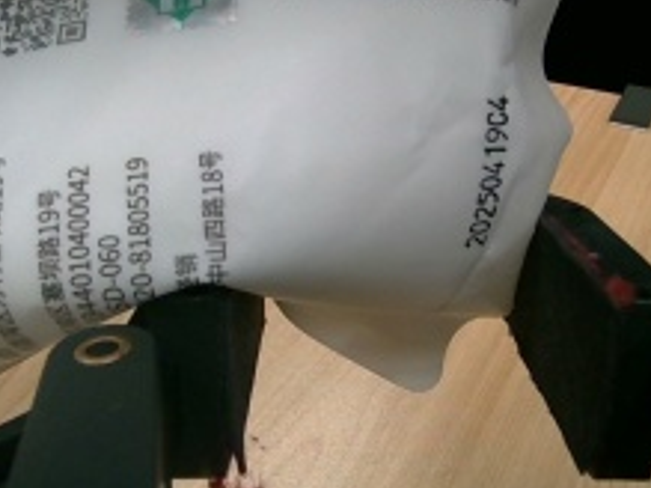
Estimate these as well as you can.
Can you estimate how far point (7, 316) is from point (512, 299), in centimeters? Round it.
6 cm

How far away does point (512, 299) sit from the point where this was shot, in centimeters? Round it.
9 cm

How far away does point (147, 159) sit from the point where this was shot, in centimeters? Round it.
7 cm

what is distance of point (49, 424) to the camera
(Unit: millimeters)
54 mm

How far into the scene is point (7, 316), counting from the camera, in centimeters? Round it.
7 cm

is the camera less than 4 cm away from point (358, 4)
No

